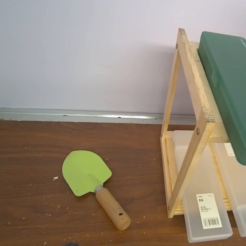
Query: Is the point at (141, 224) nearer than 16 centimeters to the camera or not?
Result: No
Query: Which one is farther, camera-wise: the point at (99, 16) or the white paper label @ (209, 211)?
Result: Probably the point at (99, 16).
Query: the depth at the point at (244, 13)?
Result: Somewhere near 32.2 centimeters.
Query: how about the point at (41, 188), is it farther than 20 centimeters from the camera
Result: Yes
